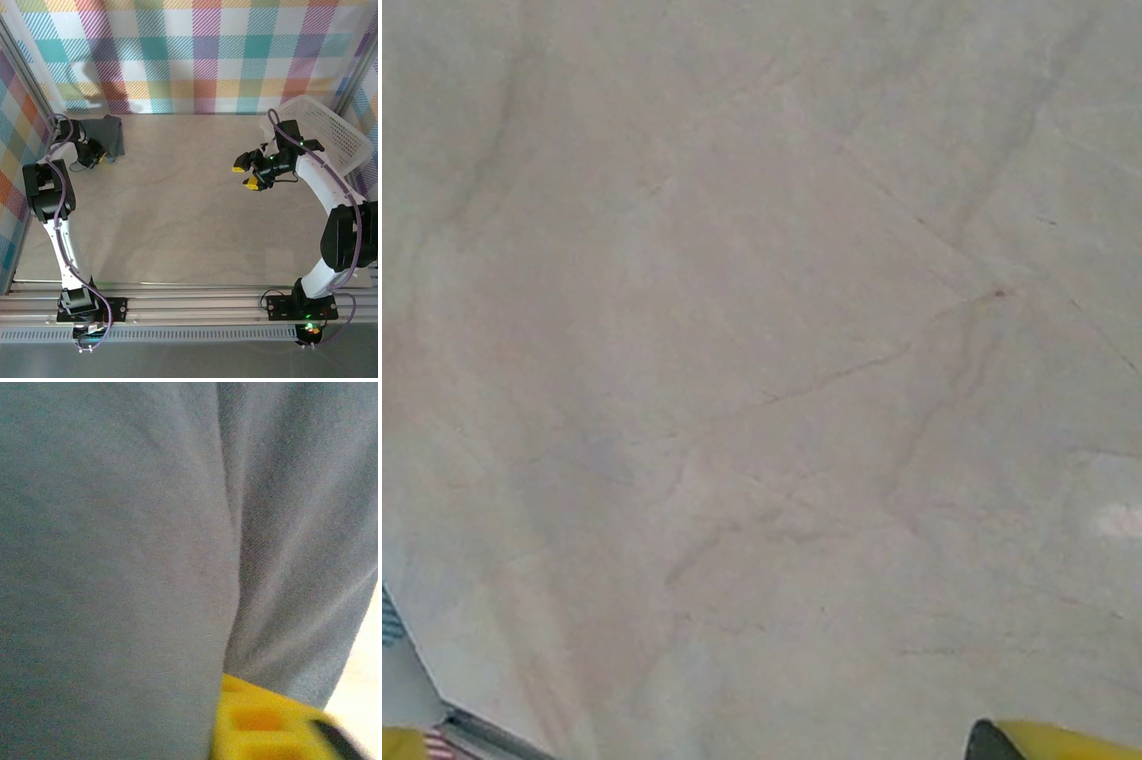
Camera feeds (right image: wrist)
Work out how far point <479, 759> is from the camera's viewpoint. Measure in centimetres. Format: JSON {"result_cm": 75}
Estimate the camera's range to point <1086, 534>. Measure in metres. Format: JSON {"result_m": 0.26}
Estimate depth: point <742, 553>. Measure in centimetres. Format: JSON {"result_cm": 37}
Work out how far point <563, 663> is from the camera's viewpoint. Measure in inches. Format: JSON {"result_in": 21}
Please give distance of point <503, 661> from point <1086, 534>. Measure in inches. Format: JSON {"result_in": 19}
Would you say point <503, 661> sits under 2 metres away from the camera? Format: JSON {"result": true}
